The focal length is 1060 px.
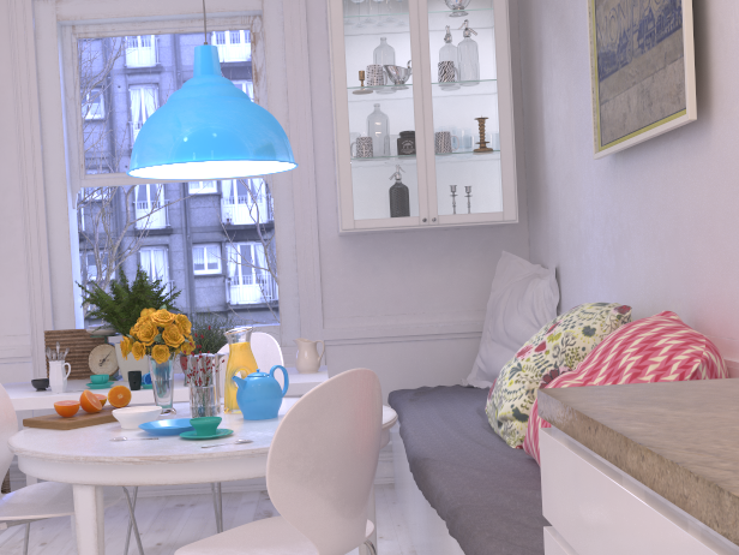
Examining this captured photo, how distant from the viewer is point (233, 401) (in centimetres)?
331

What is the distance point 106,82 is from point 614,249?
9.32 feet

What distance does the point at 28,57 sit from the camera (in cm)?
521

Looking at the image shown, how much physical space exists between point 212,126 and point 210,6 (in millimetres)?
2215

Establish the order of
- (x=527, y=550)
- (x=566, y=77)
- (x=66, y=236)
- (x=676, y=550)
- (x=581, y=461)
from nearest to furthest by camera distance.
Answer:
(x=676, y=550) → (x=581, y=461) → (x=527, y=550) → (x=566, y=77) → (x=66, y=236)

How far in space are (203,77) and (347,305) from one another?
2049mm

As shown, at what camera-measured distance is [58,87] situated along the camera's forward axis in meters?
5.25

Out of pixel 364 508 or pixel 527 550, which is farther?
pixel 364 508

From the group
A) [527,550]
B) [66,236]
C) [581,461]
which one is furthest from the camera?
[66,236]

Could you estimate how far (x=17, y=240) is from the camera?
521cm

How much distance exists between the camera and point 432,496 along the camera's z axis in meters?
2.86

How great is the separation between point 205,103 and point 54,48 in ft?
7.44

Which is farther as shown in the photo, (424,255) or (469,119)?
(424,255)

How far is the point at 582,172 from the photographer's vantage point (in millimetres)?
4212

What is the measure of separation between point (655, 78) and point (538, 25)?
6.23 feet

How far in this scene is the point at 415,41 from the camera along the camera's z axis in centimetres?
490

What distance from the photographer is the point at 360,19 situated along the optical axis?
16.0 feet

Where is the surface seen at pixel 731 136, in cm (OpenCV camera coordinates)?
(90, -35, 272)

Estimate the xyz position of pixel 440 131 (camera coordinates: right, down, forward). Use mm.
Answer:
(324, -665, 4906)

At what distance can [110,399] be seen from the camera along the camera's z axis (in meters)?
3.39

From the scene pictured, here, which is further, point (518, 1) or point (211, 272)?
point (211, 272)

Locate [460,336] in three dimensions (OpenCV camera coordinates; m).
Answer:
(0.45, 0.30, 5.30)

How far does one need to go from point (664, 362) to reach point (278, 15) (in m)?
3.29
